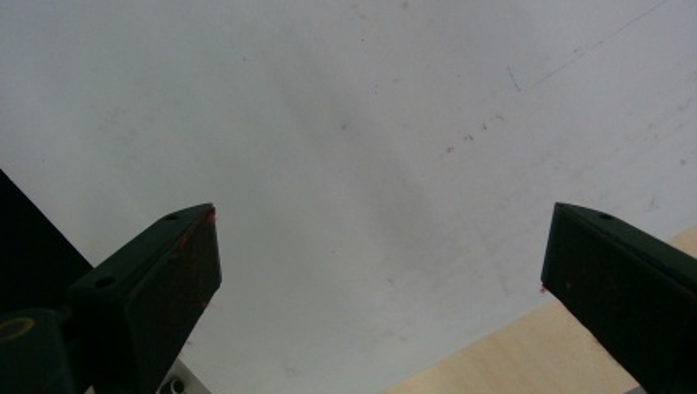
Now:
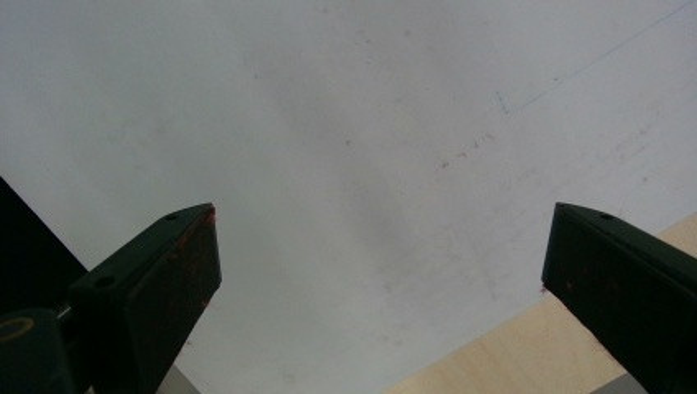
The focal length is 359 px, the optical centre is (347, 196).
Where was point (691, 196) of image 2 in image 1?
out of view
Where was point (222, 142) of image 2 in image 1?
[213, 129]
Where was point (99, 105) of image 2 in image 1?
[89, 95]
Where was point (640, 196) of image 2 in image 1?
[677, 181]
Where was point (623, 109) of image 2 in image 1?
[657, 81]
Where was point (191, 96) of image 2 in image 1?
[179, 82]
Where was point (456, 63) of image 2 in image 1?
[460, 36]
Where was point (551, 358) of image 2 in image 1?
[572, 358]
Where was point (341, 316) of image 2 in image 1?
[342, 309]
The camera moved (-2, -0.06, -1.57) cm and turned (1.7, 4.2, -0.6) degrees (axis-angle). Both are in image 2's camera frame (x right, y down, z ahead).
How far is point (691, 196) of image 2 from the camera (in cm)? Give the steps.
Same point in image 1: out of view, so can't triangulate
Depth by eye ≈ 27.9 cm
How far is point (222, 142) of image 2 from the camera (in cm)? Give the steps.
Same point in image 1: (213, 129)
Lens distortion: small
With the camera's turn undone = (213, 129) rotated by (-1.7, -4.2, 0.6) degrees = (184, 137)
Parallax in x = 184 − 222 = -38 px
Pixels from centre = 184 − 347 = -163 px
Depth = (focal length × move right − pixels from centre × move ahead) ÷ parallax = (359 × (-2) − (-163) × (-1.57)) ÷ (-38) = (-718 − 255.91) ÷ (-38) = -973.91 ÷ (-38) = 25.6 cm
